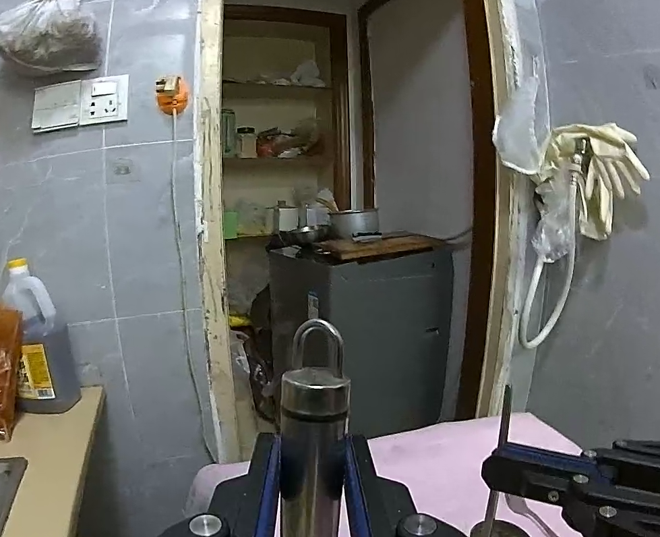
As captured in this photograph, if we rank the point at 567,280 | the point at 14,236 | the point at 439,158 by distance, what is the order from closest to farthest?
the point at 14,236
the point at 567,280
the point at 439,158

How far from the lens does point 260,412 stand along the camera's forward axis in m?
1.715

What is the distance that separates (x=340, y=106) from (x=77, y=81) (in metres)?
1.588

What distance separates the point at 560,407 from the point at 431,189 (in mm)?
907

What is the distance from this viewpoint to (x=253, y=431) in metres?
1.688

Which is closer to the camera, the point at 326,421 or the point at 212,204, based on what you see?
the point at 326,421

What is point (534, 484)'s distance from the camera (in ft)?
0.471

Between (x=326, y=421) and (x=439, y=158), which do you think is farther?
(x=439, y=158)

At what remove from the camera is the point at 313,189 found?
7.088ft

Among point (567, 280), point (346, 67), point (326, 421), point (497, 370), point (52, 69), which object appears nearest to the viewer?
point (326, 421)

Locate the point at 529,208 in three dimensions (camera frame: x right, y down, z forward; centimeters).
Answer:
(49.4, -16.6, 94.7)

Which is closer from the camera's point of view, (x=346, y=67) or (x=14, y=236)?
(x=14, y=236)

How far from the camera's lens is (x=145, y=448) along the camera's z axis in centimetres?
68.3

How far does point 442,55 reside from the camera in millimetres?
1346

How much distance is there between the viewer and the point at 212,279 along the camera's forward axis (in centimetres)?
71.2

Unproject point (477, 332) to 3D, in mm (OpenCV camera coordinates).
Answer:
(401, 164, 1067)

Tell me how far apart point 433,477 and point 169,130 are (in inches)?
25.68

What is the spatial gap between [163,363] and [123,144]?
39.3cm

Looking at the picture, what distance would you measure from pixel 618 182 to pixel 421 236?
80.7 centimetres

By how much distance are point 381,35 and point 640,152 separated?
4.502 feet

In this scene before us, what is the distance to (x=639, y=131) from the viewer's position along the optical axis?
0.691m

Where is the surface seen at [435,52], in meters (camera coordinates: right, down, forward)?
(0.394, -0.824, 1.382)

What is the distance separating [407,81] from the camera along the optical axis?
1587mm
